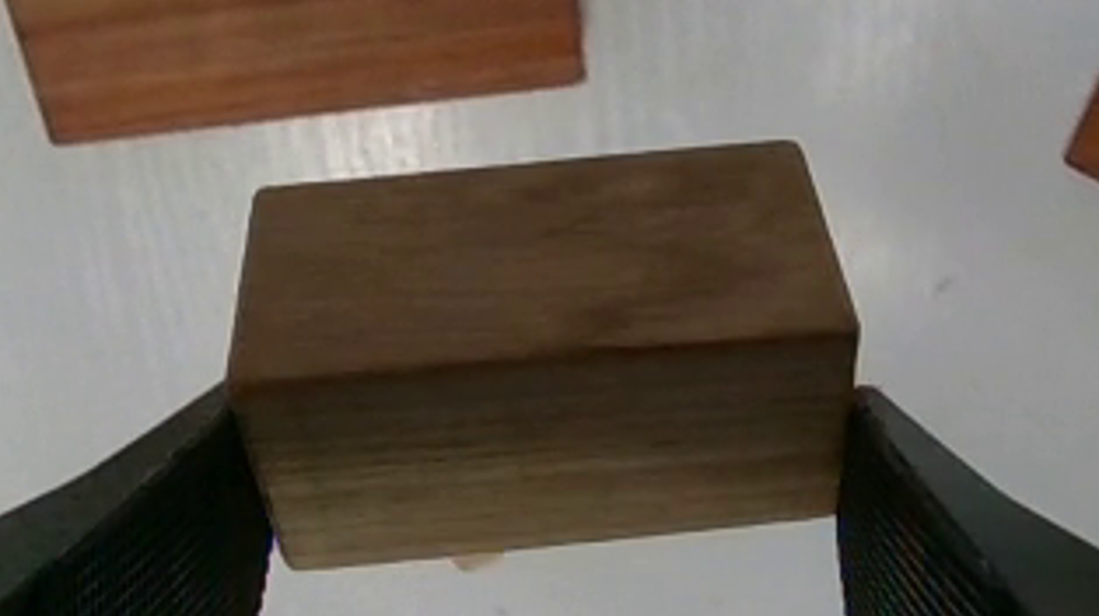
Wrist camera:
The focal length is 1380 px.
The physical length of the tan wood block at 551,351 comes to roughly 0.06 m.
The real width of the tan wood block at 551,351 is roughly 0.04 m.
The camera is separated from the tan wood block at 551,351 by 0.12 m.
